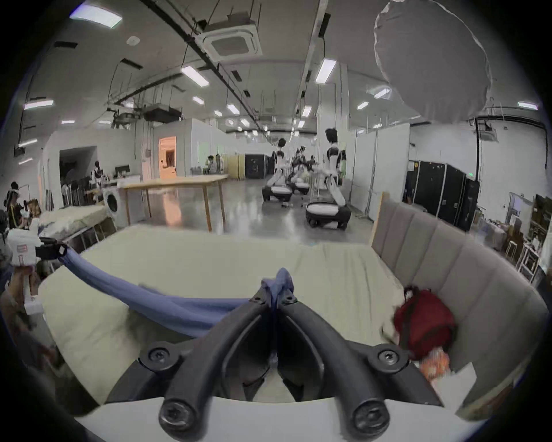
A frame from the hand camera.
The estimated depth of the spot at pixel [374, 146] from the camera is nine feet.
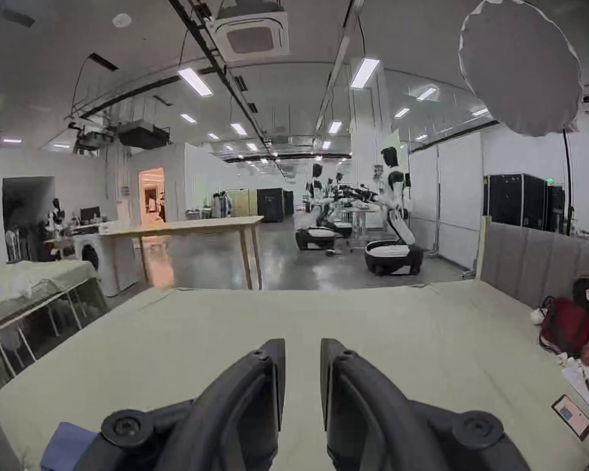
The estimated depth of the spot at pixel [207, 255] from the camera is fourteen feet.
